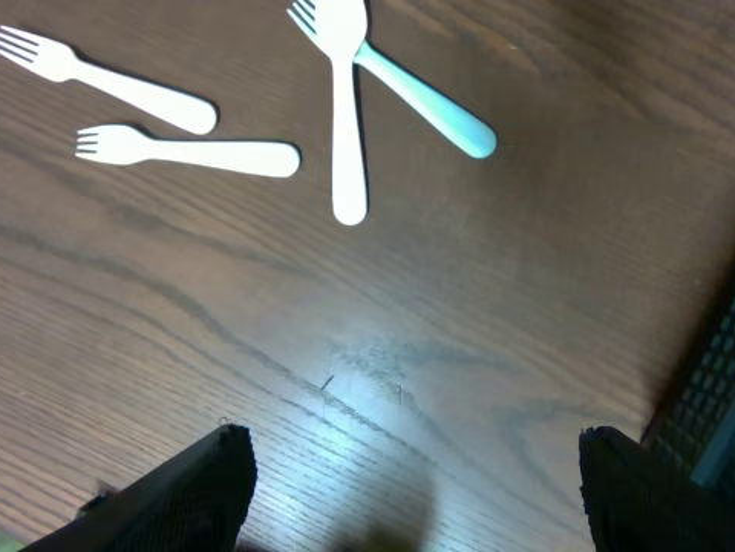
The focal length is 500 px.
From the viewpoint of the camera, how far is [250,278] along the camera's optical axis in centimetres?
34.8

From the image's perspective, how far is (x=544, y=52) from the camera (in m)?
0.314

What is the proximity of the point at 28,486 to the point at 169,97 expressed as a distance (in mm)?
296

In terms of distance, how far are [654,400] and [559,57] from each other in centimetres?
23.2

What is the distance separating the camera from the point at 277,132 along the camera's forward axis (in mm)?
343

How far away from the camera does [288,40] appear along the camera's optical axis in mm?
340

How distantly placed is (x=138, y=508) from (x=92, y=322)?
0.342 metres

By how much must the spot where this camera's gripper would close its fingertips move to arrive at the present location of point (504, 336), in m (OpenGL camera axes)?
(0.083, -0.006, -0.227)

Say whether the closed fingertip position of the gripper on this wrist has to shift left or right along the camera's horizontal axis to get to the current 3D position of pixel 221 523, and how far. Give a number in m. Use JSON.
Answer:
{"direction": "left", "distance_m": 0.034}

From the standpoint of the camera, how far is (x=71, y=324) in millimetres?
370

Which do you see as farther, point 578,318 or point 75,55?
point 75,55

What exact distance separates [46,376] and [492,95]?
0.367 metres

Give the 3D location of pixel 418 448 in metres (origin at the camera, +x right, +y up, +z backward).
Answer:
(0.035, -0.116, -0.332)

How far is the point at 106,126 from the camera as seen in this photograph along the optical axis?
1.183 ft

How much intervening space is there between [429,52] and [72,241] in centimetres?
28.0

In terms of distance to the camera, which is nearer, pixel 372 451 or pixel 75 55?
pixel 372 451

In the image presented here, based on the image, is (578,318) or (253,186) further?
(253,186)

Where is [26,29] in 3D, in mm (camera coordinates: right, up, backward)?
(-238, 173, -370)

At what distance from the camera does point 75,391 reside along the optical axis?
0.370 metres

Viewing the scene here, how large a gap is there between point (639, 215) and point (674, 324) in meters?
0.074

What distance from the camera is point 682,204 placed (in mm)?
302

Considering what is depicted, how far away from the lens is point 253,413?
350 millimetres

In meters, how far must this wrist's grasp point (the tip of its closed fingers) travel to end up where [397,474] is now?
0.261

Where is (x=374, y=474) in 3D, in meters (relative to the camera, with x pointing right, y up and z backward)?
(0.005, -0.135, -0.338)

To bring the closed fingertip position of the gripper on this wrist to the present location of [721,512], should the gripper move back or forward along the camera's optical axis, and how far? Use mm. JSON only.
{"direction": "back", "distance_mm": 37}
